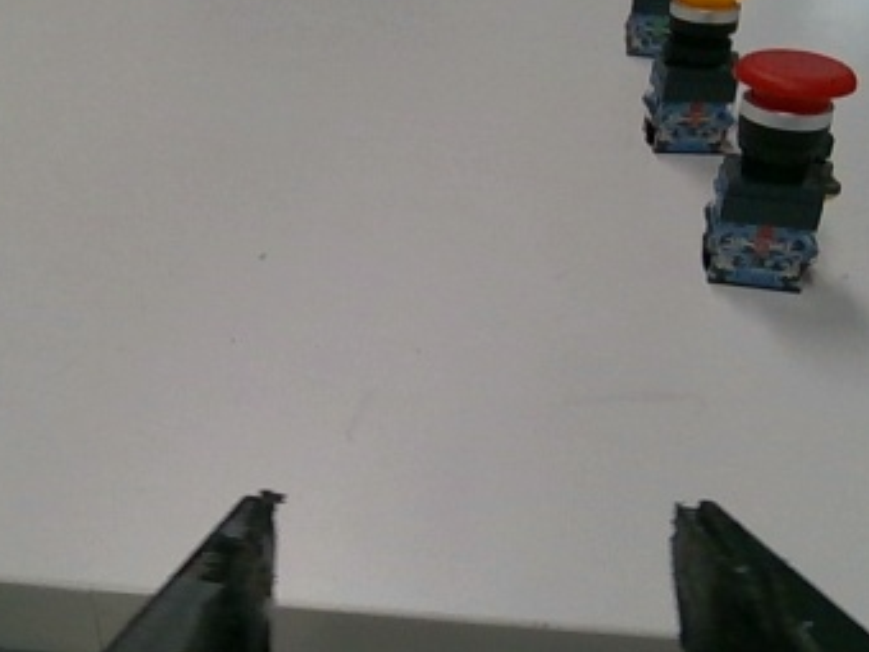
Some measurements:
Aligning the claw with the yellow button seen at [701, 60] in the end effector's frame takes 13.5 centimetres right and 6.3 centimetres down.
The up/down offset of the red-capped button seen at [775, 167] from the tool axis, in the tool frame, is 6.2 centimetres down.
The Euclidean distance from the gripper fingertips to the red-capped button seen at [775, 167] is 27.9 centimetres.
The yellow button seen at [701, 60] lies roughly 39.6 centimetres from the fingertips.
